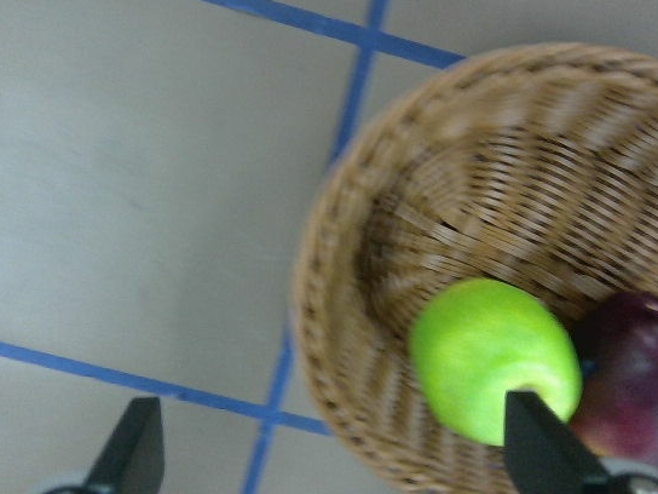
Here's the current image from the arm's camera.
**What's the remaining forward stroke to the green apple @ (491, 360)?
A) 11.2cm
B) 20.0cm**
A)

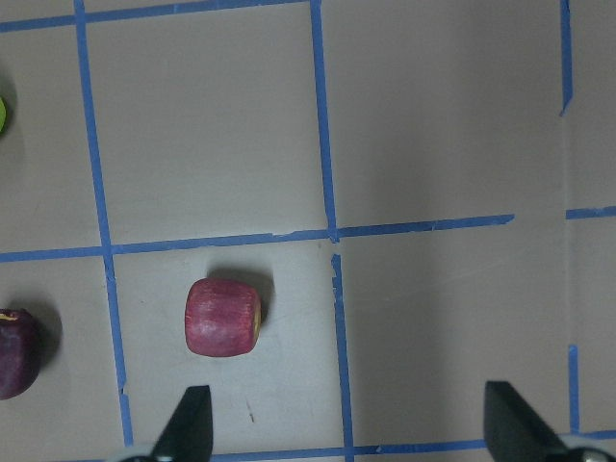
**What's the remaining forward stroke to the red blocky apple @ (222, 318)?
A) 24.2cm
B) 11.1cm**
A)

